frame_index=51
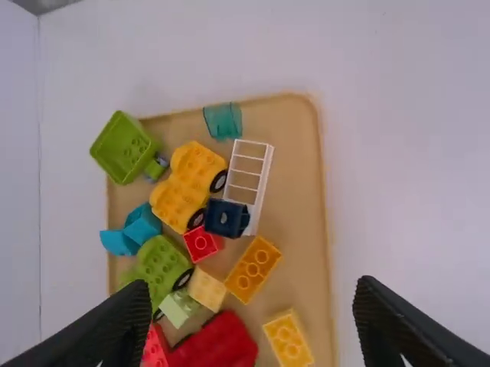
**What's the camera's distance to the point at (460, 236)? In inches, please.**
10.4

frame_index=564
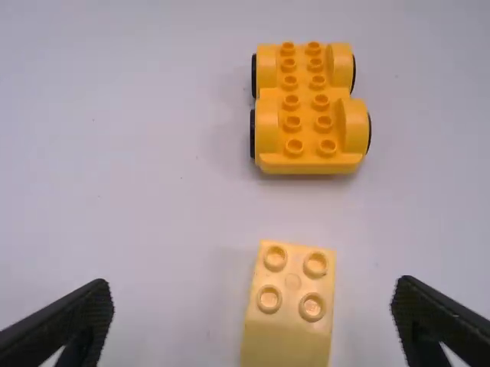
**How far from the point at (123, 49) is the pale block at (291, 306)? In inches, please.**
8.9

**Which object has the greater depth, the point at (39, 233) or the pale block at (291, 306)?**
point at (39, 233)

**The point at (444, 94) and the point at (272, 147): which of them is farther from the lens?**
point at (444, 94)

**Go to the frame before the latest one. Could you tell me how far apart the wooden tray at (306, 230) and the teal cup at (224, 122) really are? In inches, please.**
5.7

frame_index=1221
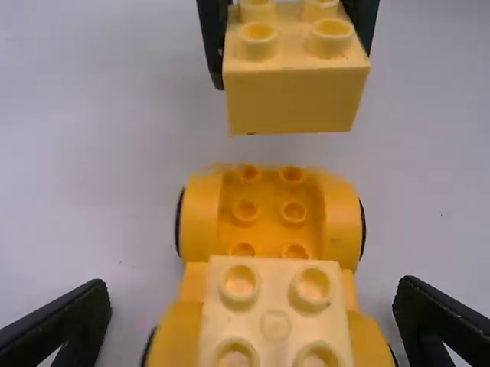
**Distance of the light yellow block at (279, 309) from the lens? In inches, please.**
2.6

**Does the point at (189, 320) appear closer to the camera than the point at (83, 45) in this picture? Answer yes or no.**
yes

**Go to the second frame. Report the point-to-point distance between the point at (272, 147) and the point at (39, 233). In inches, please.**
5.0

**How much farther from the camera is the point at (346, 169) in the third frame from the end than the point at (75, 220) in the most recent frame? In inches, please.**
7.0

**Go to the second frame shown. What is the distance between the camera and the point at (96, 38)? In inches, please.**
9.5

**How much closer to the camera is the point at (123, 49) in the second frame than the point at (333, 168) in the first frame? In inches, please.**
2.9

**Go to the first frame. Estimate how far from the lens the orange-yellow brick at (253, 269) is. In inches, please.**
12.0

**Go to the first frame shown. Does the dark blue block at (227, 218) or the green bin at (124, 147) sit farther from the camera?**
green bin

